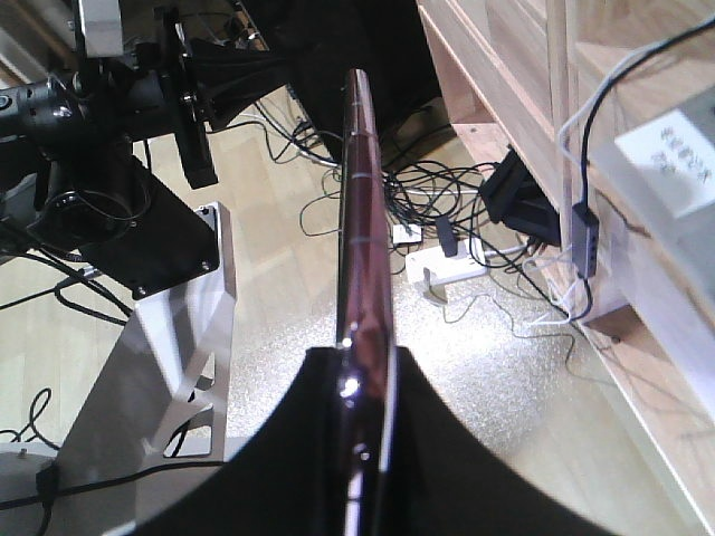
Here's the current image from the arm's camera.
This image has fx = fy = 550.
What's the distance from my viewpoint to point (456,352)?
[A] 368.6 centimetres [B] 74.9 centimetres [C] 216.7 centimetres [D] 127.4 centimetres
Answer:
[D] 127.4 centimetres
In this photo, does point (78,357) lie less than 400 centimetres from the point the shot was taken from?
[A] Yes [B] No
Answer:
[A] Yes
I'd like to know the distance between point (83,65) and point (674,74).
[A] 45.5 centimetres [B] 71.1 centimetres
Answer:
[A] 45.5 centimetres
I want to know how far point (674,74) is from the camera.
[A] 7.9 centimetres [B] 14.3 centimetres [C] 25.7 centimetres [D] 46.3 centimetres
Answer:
[D] 46.3 centimetres
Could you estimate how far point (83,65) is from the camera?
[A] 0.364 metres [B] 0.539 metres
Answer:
[A] 0.364 metres
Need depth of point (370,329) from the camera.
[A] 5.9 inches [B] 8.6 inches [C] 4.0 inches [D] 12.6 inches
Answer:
[C] 4.0 inches
